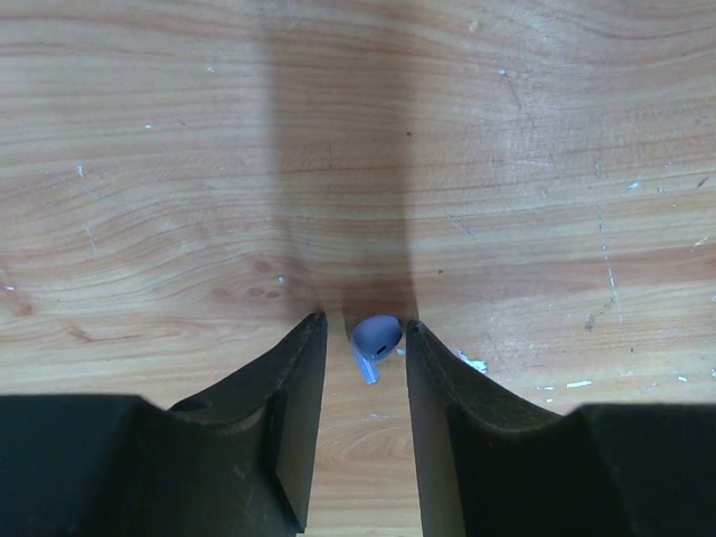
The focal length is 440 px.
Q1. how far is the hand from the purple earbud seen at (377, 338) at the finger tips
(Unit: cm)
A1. I'd put it at 0.6 cm.

